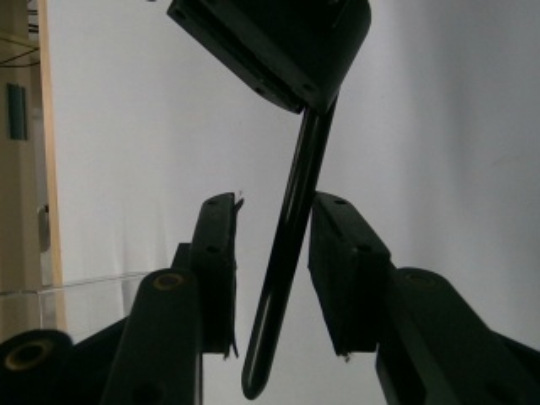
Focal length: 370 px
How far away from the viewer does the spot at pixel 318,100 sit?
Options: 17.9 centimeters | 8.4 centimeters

8.4 centimeters

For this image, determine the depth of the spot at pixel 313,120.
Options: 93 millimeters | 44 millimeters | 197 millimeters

93 millimeters

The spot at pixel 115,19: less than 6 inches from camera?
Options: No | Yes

No

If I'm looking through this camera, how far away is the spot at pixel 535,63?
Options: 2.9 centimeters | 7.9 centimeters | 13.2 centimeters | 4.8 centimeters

13.2 centimeters

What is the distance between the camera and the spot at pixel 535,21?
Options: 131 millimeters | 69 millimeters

131 millimeters

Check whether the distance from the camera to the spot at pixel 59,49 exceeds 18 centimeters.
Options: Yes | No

Yes

